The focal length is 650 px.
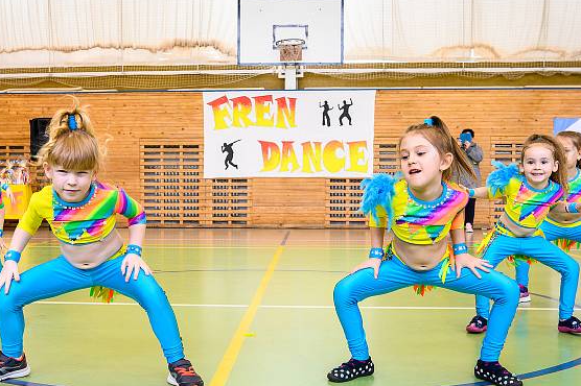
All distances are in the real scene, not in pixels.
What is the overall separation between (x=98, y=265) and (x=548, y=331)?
132 inches

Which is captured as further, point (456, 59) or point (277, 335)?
point (456, 59)

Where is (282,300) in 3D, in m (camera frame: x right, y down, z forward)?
(-0.07, 0.99, 5.93)

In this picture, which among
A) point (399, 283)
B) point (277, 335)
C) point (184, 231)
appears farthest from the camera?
point (184, 231)

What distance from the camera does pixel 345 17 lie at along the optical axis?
14.9m

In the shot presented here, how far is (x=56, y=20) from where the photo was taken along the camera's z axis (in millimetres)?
15106

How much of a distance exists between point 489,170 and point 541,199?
1033cm

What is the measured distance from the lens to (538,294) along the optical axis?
21.4ft

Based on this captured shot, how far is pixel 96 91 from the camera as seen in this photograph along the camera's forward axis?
48.7ft

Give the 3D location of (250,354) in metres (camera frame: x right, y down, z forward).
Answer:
(-0.25, 1.02, 4.07)

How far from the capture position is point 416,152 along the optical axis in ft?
11.1

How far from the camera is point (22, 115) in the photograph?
14.7m

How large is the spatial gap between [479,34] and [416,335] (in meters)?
11.7

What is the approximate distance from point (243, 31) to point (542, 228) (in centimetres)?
966

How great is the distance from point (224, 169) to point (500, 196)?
10398mm

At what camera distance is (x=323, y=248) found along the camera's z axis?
34.5ft

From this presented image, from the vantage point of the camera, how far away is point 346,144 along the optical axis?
14504 mm

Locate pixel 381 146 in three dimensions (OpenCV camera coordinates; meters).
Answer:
(2.04, -1.04, 14.73)

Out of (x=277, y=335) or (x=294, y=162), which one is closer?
(x=277, y=335)

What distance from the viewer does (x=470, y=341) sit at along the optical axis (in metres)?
4.53

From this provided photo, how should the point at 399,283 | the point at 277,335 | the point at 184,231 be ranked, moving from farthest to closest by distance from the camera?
the point at 184,231, the point at 277,335, the point at 399,283

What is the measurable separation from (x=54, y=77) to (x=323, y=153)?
663 cm
